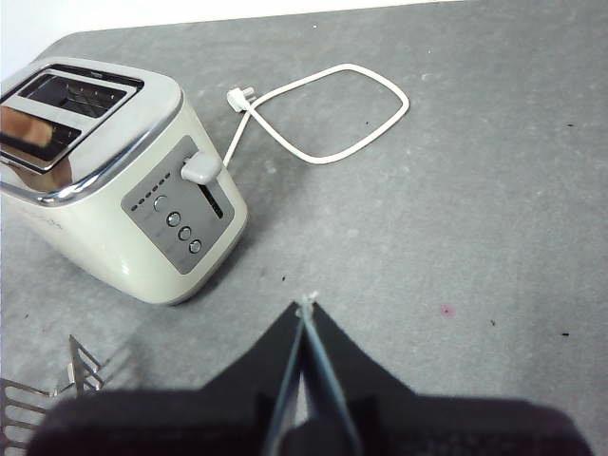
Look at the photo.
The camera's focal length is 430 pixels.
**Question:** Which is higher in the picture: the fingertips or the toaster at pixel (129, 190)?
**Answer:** the toaster at pixel (129, 190)

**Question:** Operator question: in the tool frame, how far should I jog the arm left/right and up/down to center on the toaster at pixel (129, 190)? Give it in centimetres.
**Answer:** left by 14.0 cm, down by 2.1 cm

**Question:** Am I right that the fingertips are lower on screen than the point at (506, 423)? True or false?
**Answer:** false

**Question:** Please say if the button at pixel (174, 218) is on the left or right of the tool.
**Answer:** left

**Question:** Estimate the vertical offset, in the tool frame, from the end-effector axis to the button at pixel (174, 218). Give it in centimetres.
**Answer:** down by 5.7 cm

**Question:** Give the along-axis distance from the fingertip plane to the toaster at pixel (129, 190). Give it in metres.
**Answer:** 0.204 m

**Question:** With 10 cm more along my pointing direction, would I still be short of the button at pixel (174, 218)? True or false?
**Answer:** true

